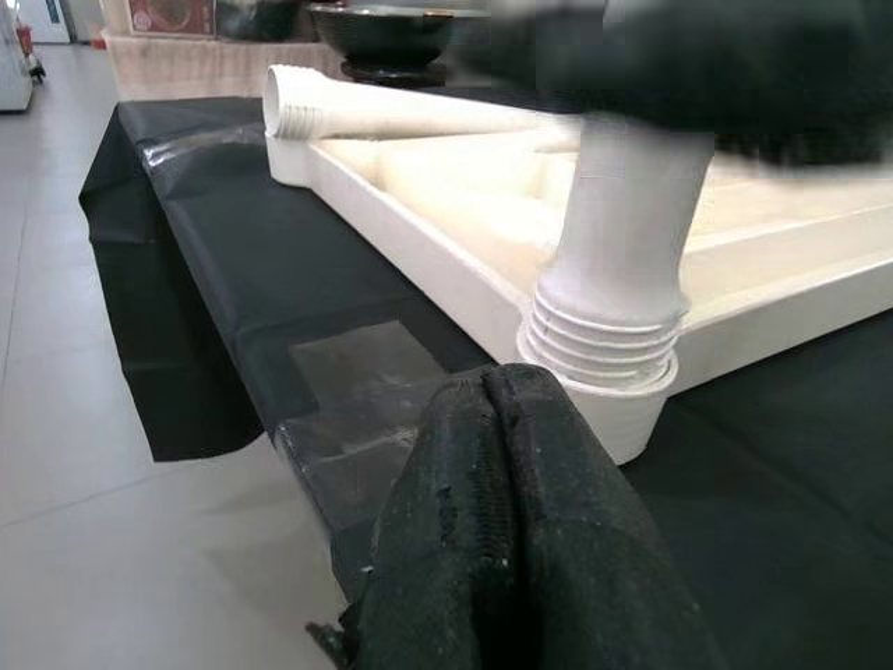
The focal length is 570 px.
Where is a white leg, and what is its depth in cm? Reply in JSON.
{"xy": [600, 327], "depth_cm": 17.1}
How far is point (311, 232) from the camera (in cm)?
35.1
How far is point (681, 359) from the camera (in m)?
0.220
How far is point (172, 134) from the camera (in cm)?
49.3
